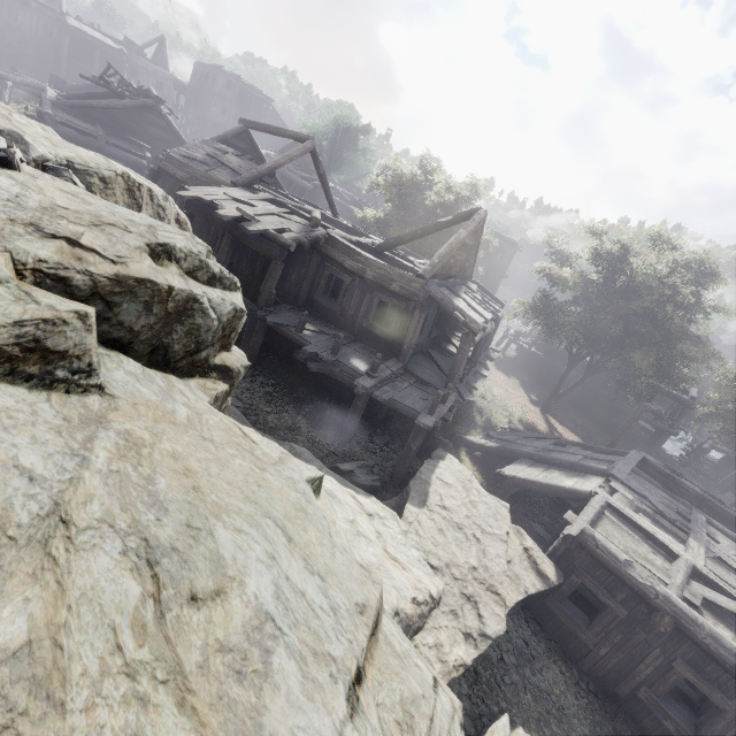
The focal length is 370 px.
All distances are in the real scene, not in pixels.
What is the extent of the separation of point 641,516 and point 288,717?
13032 mm

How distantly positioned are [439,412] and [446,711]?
29.9ft

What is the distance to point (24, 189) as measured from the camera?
4.01 m

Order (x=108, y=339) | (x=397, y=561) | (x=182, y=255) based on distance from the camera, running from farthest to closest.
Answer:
(x=397, y=561), (x=182, y=255), (x=108, y=339)

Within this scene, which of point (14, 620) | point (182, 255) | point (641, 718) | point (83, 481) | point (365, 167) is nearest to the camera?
point (14, 620)

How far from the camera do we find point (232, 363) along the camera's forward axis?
230 inches

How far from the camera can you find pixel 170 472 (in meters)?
2.22

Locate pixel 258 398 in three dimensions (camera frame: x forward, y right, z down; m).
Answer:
(12.62, -3.77, 1.05)

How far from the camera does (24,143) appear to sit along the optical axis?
534cm

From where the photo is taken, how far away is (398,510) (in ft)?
30.0

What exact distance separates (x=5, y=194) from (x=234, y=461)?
3.57 metres

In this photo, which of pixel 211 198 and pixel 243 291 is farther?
pixel 243 291

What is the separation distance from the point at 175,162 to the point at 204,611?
784 inches

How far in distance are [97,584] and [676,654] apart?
11622 mm

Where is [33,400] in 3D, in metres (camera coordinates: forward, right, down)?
(2.12, -1.92, 0.19)

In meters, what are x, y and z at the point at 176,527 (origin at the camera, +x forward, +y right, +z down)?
(1.75, -0.91, 0.76)

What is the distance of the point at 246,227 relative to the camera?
38.5 ft

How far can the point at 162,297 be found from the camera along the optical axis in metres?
3.86

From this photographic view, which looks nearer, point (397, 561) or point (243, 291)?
point (397, 561)

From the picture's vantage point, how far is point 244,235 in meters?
12.9

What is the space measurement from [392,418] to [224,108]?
50986 millimetres

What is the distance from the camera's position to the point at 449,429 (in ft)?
56.4

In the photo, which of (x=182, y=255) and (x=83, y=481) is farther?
(x=182, y=255)
